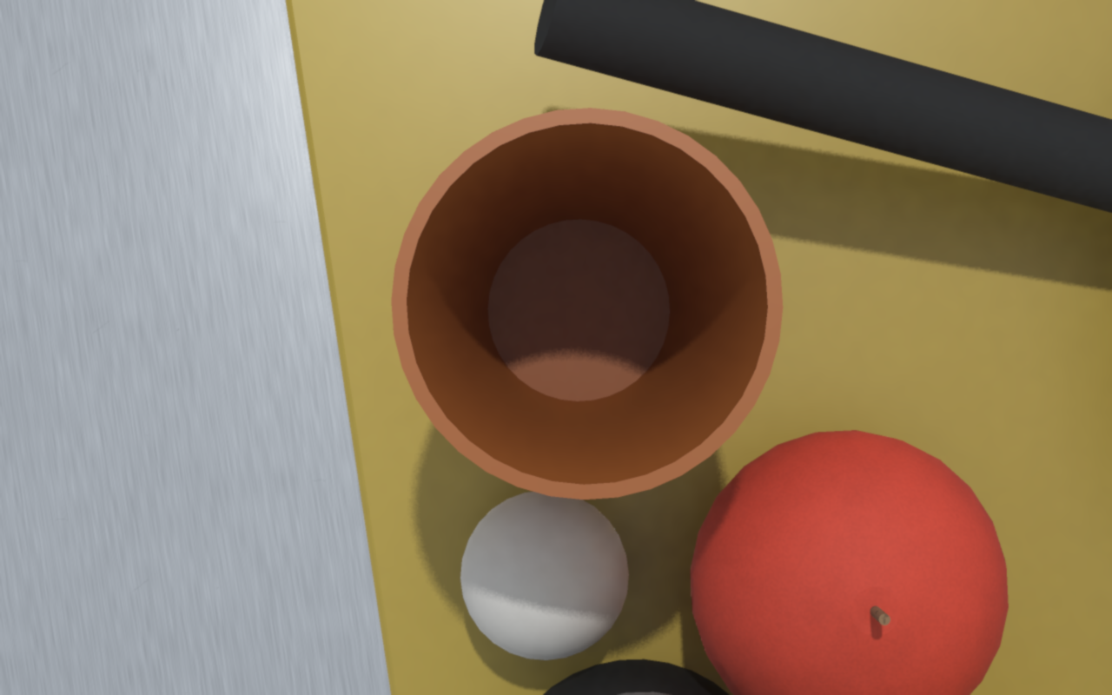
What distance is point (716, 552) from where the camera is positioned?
1.261 ft

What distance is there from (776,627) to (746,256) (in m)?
0.09

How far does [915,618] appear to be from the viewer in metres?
0.36

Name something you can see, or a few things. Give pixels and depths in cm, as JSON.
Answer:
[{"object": "cup", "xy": [586, 303], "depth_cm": 43.0}]

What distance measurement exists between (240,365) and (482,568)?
0.69 metres

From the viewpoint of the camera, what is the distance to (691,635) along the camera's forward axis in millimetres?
435

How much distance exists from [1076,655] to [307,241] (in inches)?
28.10

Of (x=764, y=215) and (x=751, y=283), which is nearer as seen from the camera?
(x=751, y=283)

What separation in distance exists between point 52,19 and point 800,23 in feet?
2.47

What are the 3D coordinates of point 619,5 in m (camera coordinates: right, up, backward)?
(0.014, 0.076, -0.361)

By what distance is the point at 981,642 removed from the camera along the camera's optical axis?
1.227 feet

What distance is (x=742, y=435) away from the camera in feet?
1.43

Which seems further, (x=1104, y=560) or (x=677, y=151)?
(x=1104, y=560)

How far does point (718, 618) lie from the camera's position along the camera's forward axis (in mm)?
382

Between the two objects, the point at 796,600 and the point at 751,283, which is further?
the point at 796,600

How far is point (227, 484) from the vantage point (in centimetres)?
106.5

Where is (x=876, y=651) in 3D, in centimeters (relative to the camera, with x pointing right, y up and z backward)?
(7.2, -6.9, -36.5)

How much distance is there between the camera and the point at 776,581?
370 millimetres
